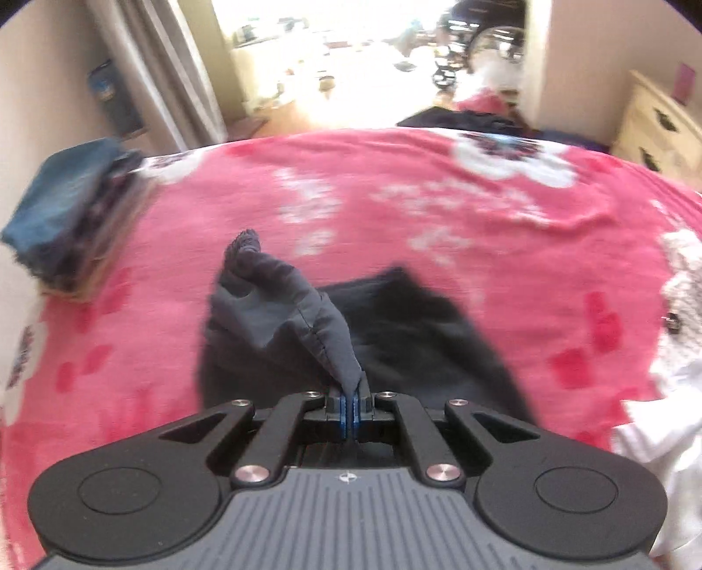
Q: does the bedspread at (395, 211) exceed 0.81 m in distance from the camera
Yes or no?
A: No.
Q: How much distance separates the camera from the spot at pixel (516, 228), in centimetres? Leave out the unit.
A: 32.0
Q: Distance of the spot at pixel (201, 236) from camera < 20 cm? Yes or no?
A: No.
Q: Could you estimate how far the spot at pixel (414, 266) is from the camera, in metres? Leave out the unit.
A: 0.311
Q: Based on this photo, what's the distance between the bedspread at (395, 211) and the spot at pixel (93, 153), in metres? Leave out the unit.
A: 0.429
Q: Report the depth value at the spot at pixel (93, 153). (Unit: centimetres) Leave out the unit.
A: 31.7
